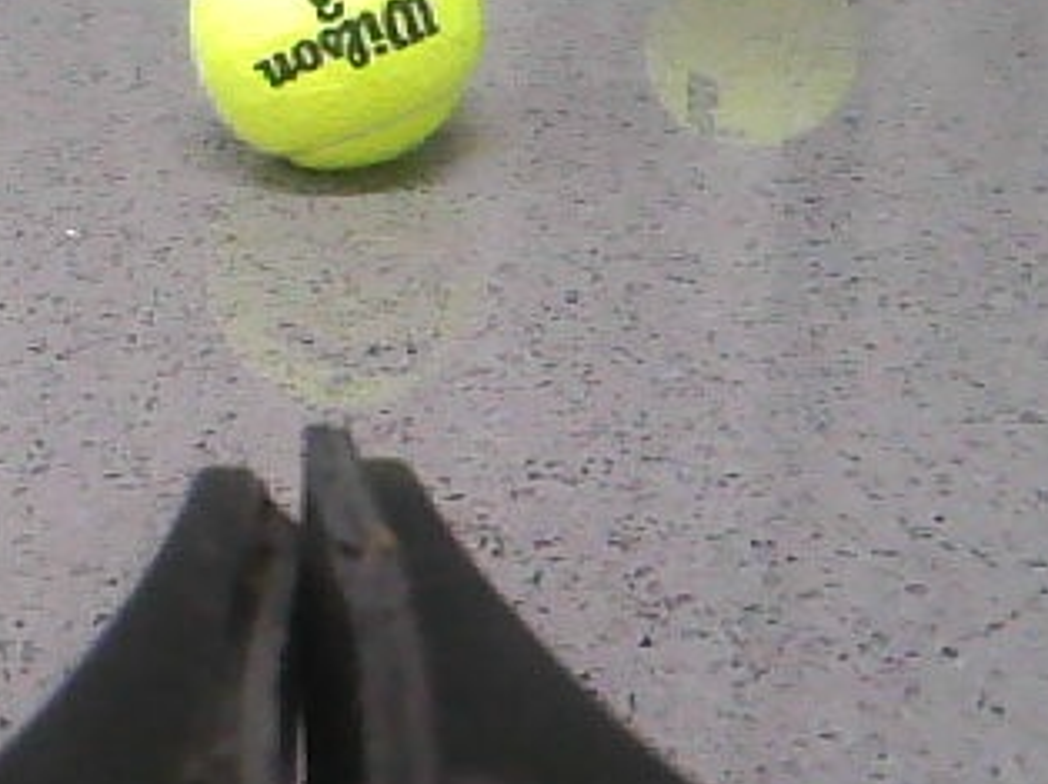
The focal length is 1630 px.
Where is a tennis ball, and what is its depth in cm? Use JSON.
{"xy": [338, 5], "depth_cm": 35.1}
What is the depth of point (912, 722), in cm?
21.4
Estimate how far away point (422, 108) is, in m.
0.365
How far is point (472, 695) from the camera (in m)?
0.085
